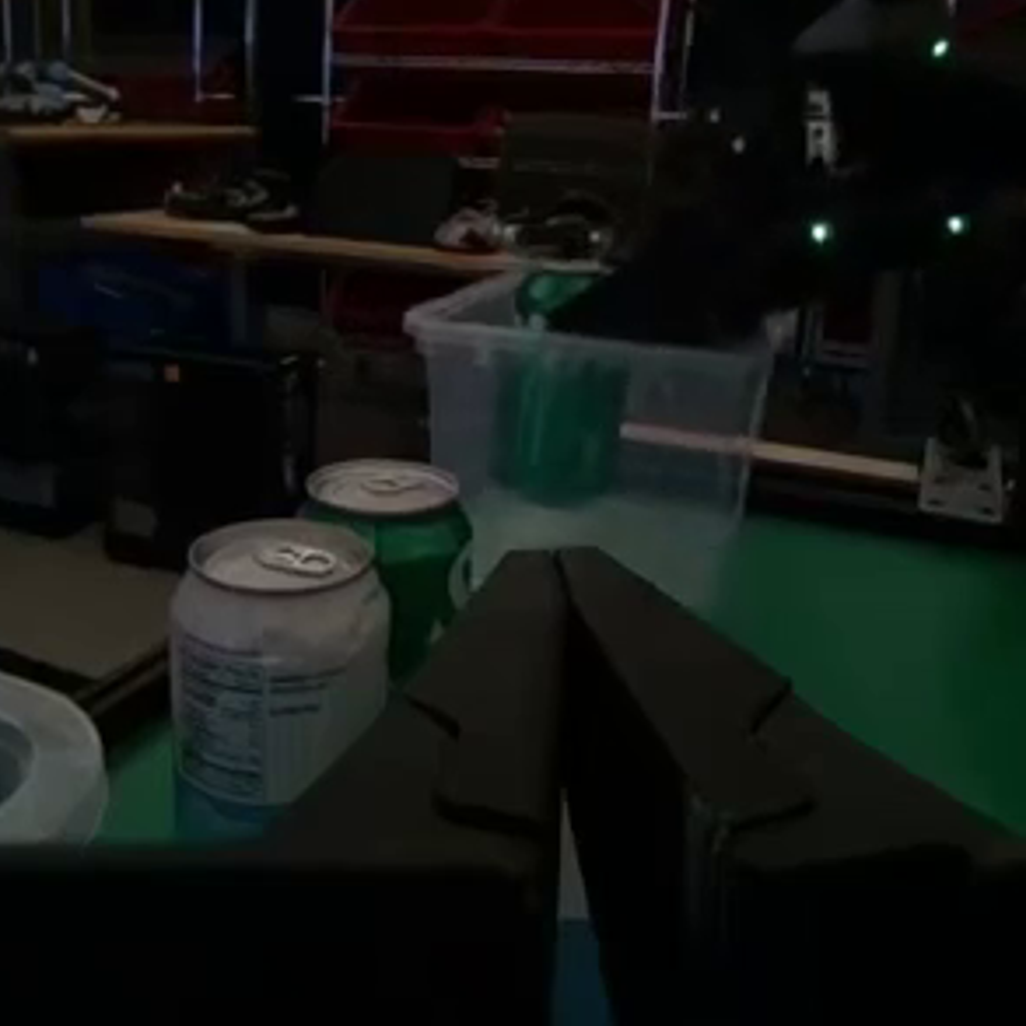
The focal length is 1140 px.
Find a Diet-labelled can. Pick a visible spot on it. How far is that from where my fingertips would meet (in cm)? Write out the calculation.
Where the fingertips would meet: at (545, 606), depth ≈ 11.0 cm
Diet-labelled can: at (278, 625), depth ≈ 30.9 cm
Forward = object depth − fingertip depth = 30.9 − 11.0 = 19.9 cm
Right of the fingertips ≈ -5.4 cm
Down from the fingertips ≈ 4.0 cm
Distance = √(forward² + right² + down²) = √(19.9² + (-5.4)² + 4.0²) = 21.0 cm
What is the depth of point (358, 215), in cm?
306.6
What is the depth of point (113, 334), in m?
2.95
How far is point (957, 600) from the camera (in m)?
0.62
